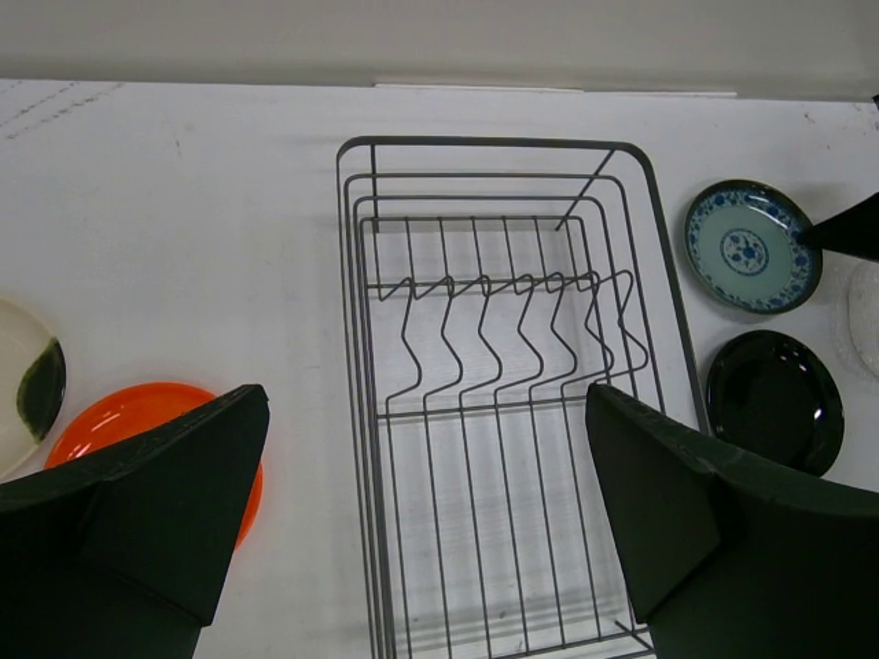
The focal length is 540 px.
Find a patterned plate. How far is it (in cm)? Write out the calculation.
Position in the image: (743, 227)
Edges: (730, 182), (774, 313)
Span in the image = sqrt((774 - 730)**2 + (313 - 182)**2) = 138 px
Actual span ~ 14.6 cm
Depth = focal length * actual span / span in the image = 540 * 14.6 / 138 = 57.1 cm
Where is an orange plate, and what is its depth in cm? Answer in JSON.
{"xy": [132, 411], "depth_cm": 40.4}
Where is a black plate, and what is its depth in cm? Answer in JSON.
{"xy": [773, 401], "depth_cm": 51.6}
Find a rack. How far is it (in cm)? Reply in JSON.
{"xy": [508, 275], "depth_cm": 50.4}
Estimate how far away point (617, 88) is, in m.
0.588
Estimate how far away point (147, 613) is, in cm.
9.1
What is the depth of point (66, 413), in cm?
40.2
